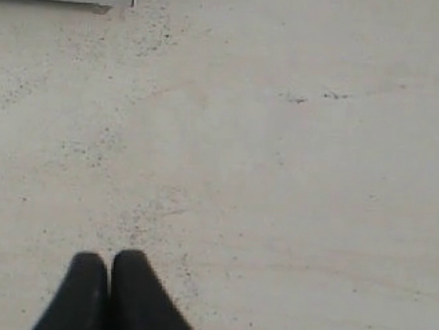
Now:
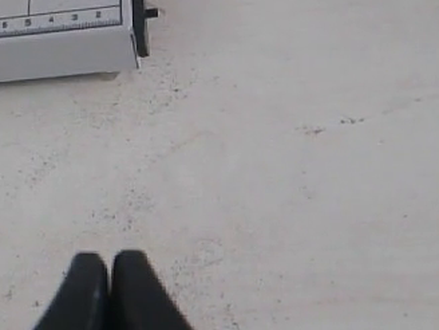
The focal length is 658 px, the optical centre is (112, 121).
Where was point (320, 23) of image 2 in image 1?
out of view
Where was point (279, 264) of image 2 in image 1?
[241, 224]
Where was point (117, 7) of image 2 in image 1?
out of view
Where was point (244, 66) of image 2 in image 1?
[239, 23]
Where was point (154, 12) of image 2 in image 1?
out of view
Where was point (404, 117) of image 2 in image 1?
[387, 101]
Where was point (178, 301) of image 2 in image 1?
[136, 244]
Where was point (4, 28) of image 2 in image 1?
out of view
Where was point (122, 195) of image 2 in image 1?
[96, 131]
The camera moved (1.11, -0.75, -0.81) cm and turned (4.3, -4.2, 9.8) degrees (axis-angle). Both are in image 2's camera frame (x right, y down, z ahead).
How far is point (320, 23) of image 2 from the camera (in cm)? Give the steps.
In image 1: out of view, so can't triangulate
Estimated depth ≈ 30.1 cm
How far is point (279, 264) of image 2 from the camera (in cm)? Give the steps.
In image 1: (241, 224)
Lens distortion: small
Without the rotation = (241, 224) rotated by (-4.3, 4.2, -9.8) degrees = (314, 249)
Parallax in x = 314 - 279 = 35 px
Pixels from centre = 314 - 112 = 202 px
Depth = (focal length · move right - pixels from centre · move ahead) / parallax = (658 · 1.11 - 202 · (-0.81)) / 35 = (730.38 - (-163.62)) / 35 = 894 / 35 = 25.5 cm
